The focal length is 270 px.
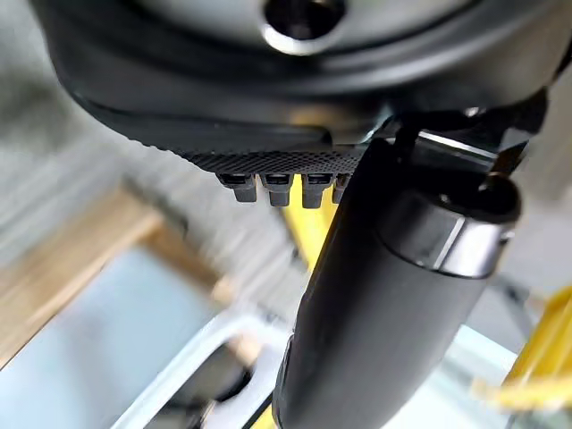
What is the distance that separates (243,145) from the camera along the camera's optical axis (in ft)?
0.215

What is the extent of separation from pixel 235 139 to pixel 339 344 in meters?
0.055

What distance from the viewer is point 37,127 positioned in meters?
0.505

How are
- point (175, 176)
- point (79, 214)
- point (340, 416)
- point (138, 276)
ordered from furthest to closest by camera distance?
point (175, 176) > point (79, 214) > point (138, 276) > point (340, 416)

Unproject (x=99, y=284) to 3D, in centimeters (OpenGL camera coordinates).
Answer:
(-36.3, -10.6, -49.7)

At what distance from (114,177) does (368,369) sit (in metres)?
0.750

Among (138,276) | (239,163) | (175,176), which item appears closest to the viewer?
(239,163)

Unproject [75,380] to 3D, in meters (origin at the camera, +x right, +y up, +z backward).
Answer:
(-0.334, -0.230, -0.404)

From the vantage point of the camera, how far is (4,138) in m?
0.476

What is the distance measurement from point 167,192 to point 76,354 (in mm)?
447

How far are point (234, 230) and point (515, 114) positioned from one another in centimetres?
102.5

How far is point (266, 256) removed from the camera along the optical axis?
128.7 cm

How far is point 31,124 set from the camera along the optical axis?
497 mm

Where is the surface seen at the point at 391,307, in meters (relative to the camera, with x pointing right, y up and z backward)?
(0.020, -0.018, -0.059)

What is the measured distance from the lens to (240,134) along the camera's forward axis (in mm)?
60

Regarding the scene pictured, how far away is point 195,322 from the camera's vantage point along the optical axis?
0.398 meters

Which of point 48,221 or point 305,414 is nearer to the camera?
point 305,414

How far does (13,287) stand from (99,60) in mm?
702

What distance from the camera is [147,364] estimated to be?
38.0 cm

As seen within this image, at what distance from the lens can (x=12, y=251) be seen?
554 mm

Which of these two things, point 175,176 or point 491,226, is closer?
point 491,226

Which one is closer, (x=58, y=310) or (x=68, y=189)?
(x=58, y=310)

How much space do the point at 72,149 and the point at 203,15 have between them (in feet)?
2.321
